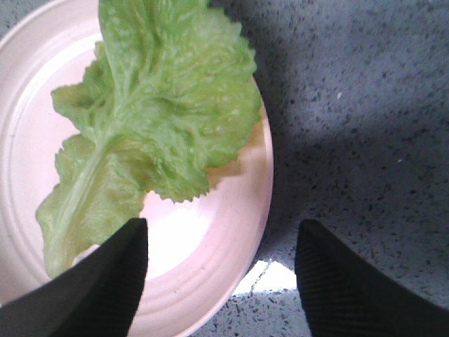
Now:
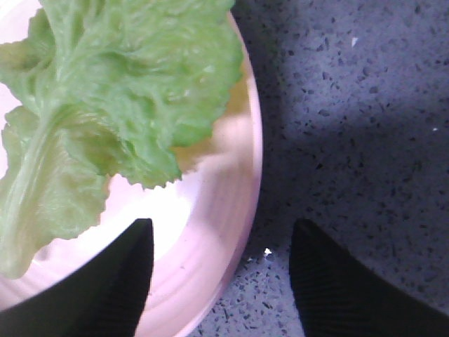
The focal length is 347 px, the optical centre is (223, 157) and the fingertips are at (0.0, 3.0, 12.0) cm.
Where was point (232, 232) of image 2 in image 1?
[245, 238]
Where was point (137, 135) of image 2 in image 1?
[178, 158]
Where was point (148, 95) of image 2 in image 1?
[188, 129]
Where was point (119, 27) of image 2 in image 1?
[168, 80]
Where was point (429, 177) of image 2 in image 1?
[397, 197]
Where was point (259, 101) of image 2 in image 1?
[271, 135]
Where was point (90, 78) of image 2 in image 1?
[146, 116]
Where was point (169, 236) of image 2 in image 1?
[190, 243]
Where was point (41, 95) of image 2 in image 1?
[99, 127]
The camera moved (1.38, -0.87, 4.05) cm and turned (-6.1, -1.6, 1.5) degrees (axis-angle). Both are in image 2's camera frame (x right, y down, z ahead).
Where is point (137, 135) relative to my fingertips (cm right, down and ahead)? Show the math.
In image 1: (178, 158)
Lens distortion: small
Without the rotation = (178, 158) rotated by (6.1, 1.6, -1.5) degrees = (187, 122)
Parallax in x = 187 - 137 = 50 px
Pixels from centre = 187 - 223 = -36 px
Depth = (focal length × move right - pixels from centre × move ahead) / parallax = (347 × 1.38 - (-36) × 4.05) / 50 = (478.86 - (-145.8)) / 50 = 624.66 / 50 = 12.5 cm
Right of the camera = (x - centre x) × depth / focal length = (137 - 223) × 12.5 / 347 = -3.1 cm
Down from the camera = (y - centre y) × depth / focal length = (135 - 157) × 12.5 / 347 = -0.8 cm
Offset = (right, down, depth) - fingertips = (-3.1, -0.8, 12.5) - (0.0, 3.0, 12.0) = (-3.1, -3.8, 0.5) cm
Would the fingertips close on that exact spot? no
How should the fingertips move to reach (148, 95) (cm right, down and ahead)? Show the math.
In image 1: (188, 129)
Lens distortion: small
Without the rotation = (188, 129) rotated by (6.1, 1.6, -1.5) degrees = (196, 92)
Parallax in x = 196 - 148 = 48 px
Pixels from centre = 196 - 223 = -27 px
Depth = (focal length × move right - pixels from centre × move ahead) / parallax = (347 × 1.38 - (-27) × 4.05) / 48 = (478.86 - (-109.35)) / 48 = 588.21 / 48 = 12.3 cm
Right of the camera = (x - centre x) × depth / focal length = (148 - 223) × 12.3 / 347 = -2.7 cm
Down from the camera = (y - centre y) × depth / focal length = (95 - 157) × 12.3 / 347 = -2.2 cm
Offset = (right, down, depth) - fingertips = (-2.7, -2.2, 12.3) - (0.0, 3.0, 12.0) = (-2.7, -5.2, 0.3) cm
Would the fingertips close on that exact spot? no
